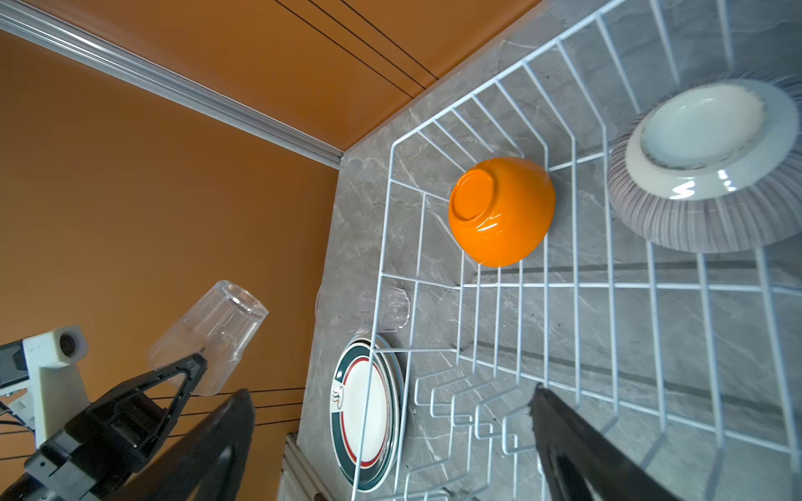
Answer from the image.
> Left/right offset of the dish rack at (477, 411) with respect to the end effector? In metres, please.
right: 0.079 metres
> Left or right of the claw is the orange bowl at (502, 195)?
right
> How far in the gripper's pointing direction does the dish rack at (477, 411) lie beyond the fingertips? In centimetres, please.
9.9 centimetres
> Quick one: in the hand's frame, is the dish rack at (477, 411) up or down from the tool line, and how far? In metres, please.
down: 0.153 metres
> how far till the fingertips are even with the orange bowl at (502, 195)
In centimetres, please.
19.1 centimetres
